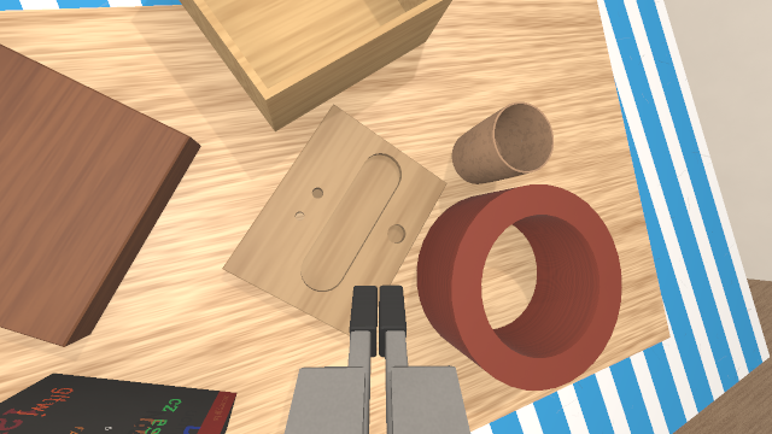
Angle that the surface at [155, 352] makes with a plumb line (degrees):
90 deg
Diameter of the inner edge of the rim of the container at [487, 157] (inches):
1.4 in
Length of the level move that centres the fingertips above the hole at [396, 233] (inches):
1.4 in
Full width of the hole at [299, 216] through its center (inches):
0.2 in
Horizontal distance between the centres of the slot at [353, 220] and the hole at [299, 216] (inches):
1.2 in
